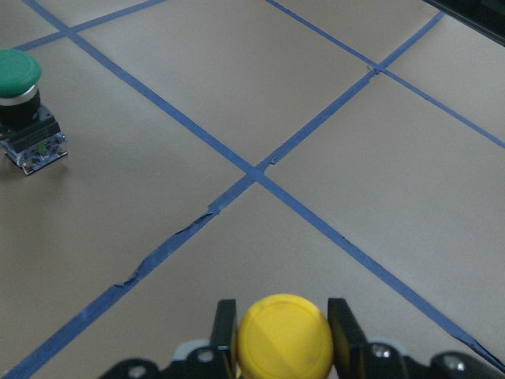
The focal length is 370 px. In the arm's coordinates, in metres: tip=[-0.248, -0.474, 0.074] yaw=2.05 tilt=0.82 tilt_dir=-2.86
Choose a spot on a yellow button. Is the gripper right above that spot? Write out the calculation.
Yellow button: at (285, 333)
Where the gripper would land: (250, 366)
Error right in the image ≈ -0.006 m, ignoring height (the point only appears right of the landing spot because of the viewpoint)
Error up in the image ≈ -0.015 m, ignoring height (the point only appears above the landing spot because of the viewpoint)
Image right, in the arm's axes = (cos(yaw), sin(yaw)) = (cos(2.05), sin(2.05)) = (-0.461, 0.887)
Image up, in the arm's axes = (-sin(yaw), cos(yaw)) = (-0.887, -0.461)
Move = error right × image right + error up × image up = -0.006 × (-0.461, 0.887) + (-0.015) × (-0.887, -0.461) = (0.016, 0.002) m
New position = tip + move = (-0.248, -0.474) + (0.016, 0.002) = (-0.232, -0.472) m
Length of the move = √(0.016² + 0.002²) = 0.016 m
Lined up (within 0.02 m)? 0.016 < 0.02, so yes
